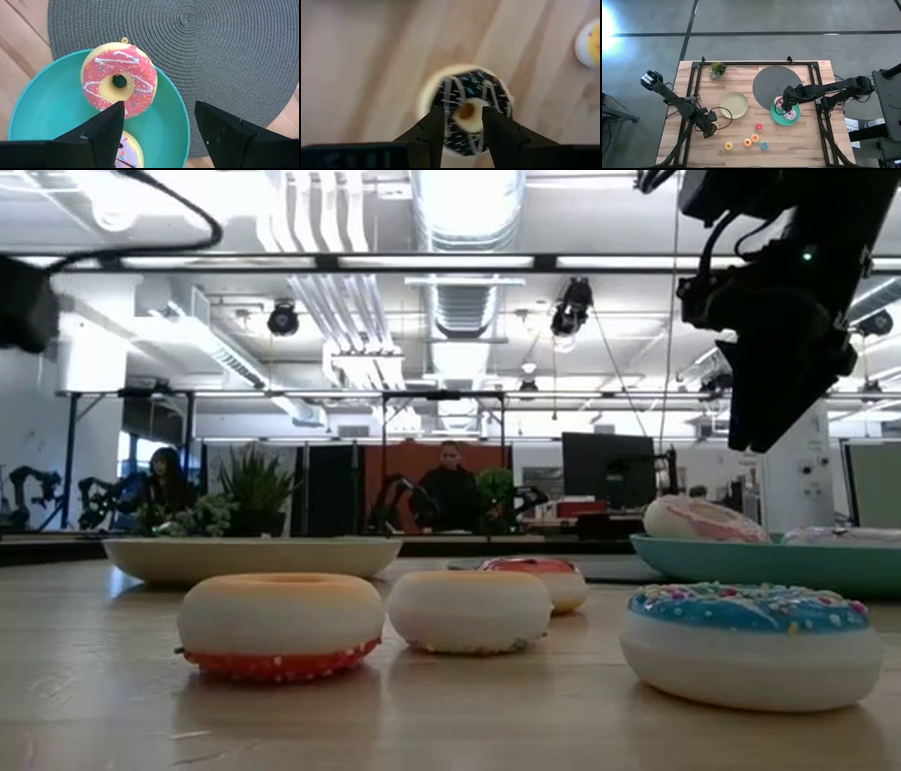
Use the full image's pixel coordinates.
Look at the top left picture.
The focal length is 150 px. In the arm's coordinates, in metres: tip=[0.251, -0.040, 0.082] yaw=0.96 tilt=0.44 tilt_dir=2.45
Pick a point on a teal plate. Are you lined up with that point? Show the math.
Teal plate: pixel (38, 116)
Where the gripper would land: (154, 103)
Gap right in the picture ≈ -0.140 m
Gap up in the picture ≈ -0.016 m
Picture right, in the arm's axes = (cos(yaw), sin(yaw)) = (cos(0.96), sin(0.96)) = (0.574, 0.819)
Picture up, in the arm's axes = (-sin(yaw), cos(yaw)) = (-0.819, 0.574)
Move = gap right * picture right + gap up * picture up = -0.140 * (0.574, 0.819) + (-0.016) * (-0.819, 0.574) = (-0.067, -0.124) m
New position = tip + move = (0.251, -0.040) + (-0.067, -0.124) = (0.184, -0.164) m
Distance to move = sqrt((-0.067)^2 + (-0.124)^2) = 0.141 m
Lined up (within 0.02 m)? 0.141 >= 0.02, so no
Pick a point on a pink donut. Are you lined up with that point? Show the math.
Pink donut: pixel (118, 80)
Where the gripper would land: (154, 103)
Gap right in the picture ≈ -0.042 m
Gap up in the picture ≈ 0.027 m
Picture right, in the arm's axes = (cos(yaw), sin(yaw)) = (cos(0.96), sin(0.96)) = (0.574, 0.819)
Picture up, in the arm's axes = (-sin(yaw), cos(yaw)) = (-0.819, 0.574)
Move = gap right * picture right + gap up * picture up = -0.042 * (0.574, 0.819) + 0.027 * (-0.819, 0.574) = (-0.046, -0.019) m
New position = tip + move = (0.251, -0.040) + (-0.046, -0.019) = (0.205, -0.059) m
Distance to move = sqrt((-0.046)^2 + (-0.019)^2) = 0.050 m
Lined up (within 0.02 m)? 0.050 >= 0.02, so no
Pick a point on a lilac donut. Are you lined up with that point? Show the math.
Lilac donut: pixel (128, 149)
Where the gripper would land: (154, 103)
Gap right in the picture ≈ -0.029 m
Gap up in the picture ≈ -0.049 m
Picture right, in the arm's axes = (cos(yaw), sin(yaw)) = (cos(0.96), sin(0.96)) = (0.574, 0.819)
Picture up, in the arm's axes = (-sin(yaw), cos(yaw)) = (-0.819, 0.574)
Move = gap right * picture right + gap up * picture up = -0.029 * (0.574, 0.819) + (-0.049) * (-0.819, 0.574) = (0.023, -0.052) m
New position = tip + move = (0.251, -0.040) + (0.023, -0.052) = (0.274, -0.092) m
Distance to move = sqrt(0.023^2 + (-0.052)^2) = 0.057 m
Lined up (within 0.02 m)? 0.057 >= 0.02, so no
